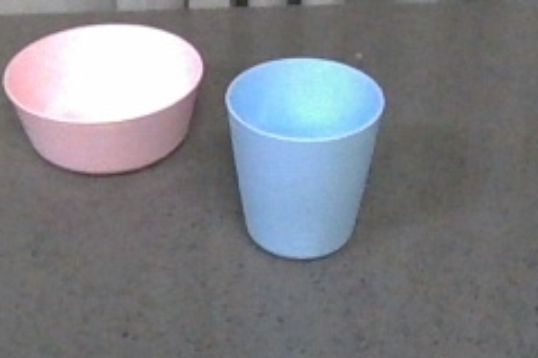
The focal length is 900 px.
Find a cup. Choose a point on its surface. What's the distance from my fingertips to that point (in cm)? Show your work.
Where the fingertips would meet: pixel (282, 354), depth: about 10.0 cm
Cup: pixel (305, 118), depth: about 47.0 cm
Forward = object depth - fingertip depth = 47.0 - 10.0 = 37.0 cm
Right of the fingertips: about 4.1 cm
Down from the fingertips: about -4.1 cm
Total distance = sqrt(forward^2 + right^2 + down^2) = sqrt(37.0^2 + 4.1^2 + (-4.1)^2) = 37.5 cm
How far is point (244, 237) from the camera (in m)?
0.472
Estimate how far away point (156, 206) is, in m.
0.496
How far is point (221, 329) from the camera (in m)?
0.415
